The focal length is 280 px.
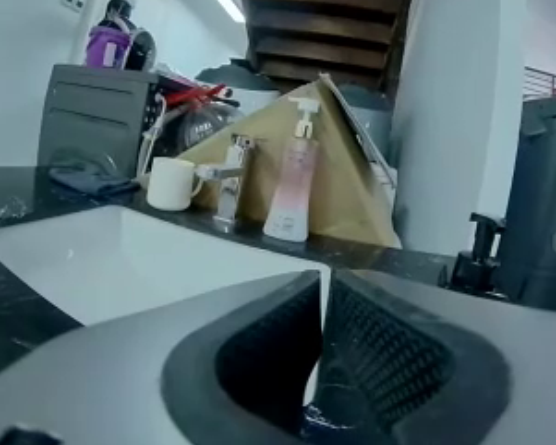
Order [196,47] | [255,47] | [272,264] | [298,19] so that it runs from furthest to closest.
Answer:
[196,47] → [255,47] → [298,19] → [272,264]

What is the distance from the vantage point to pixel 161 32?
8.417 ft

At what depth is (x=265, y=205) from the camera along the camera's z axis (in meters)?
0.574

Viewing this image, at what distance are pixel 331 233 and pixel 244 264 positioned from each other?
19.0cm

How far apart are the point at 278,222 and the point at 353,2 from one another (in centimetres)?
184.7

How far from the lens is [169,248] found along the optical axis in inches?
20.51

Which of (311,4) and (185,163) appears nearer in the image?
(185,163)

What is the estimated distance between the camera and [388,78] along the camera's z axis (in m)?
2.091

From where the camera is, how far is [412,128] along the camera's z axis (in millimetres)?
1553

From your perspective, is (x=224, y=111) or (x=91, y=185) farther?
(x=224, y=111)

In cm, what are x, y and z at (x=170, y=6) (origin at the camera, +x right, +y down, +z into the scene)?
(-133.8, -234.0, 249.6)

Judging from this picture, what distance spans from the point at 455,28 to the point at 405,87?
1107 millimetres

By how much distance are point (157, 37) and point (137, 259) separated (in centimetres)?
305.8

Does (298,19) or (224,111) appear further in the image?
(298,19)

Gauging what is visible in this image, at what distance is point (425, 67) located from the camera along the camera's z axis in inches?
51.78

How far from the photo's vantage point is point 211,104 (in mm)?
831

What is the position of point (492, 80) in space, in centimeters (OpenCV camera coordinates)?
(61.8, -37.9, 58.3)

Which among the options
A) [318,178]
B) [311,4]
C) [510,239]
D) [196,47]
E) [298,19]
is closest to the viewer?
[318,178]

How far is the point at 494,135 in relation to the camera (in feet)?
1.989

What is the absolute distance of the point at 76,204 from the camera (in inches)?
18.44

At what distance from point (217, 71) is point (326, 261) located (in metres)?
1.338

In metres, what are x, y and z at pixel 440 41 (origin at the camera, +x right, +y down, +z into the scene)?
(0.827, -0.892, 1.057)

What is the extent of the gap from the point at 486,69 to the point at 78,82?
4.414 ft
